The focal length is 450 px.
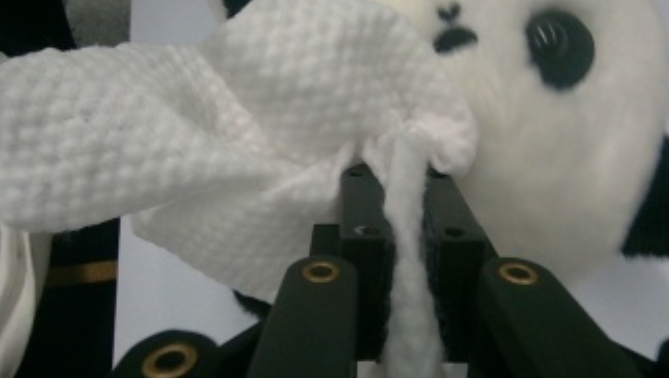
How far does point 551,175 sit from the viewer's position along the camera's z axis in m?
0.105

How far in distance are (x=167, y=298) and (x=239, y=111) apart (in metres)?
0.102

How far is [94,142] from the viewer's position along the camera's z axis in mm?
81

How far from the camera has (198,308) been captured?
17.1 cm

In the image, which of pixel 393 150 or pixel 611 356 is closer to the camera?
pixel 611 356

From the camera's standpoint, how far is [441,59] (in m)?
0.103

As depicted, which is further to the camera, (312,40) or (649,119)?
(649,119)

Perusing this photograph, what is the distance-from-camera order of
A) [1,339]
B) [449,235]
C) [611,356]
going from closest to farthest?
[611,356] < [449,235] < [1,339]

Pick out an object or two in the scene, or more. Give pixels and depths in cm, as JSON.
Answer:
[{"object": "white dimple-textured wipe", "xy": [206, 156], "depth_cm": 8.9}]

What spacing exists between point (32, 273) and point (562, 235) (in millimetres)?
255

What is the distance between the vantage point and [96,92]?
0.270 feet

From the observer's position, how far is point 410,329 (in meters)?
0.074

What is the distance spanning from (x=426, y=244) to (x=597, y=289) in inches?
4.79

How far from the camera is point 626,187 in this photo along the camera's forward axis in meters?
0.115

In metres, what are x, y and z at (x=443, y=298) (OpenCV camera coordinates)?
(0.018, 0.018, 0.076)

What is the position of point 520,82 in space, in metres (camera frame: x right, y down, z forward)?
(0.049, -0.028, 0.117)

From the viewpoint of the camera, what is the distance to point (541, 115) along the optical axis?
0.118m

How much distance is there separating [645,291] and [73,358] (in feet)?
0.924
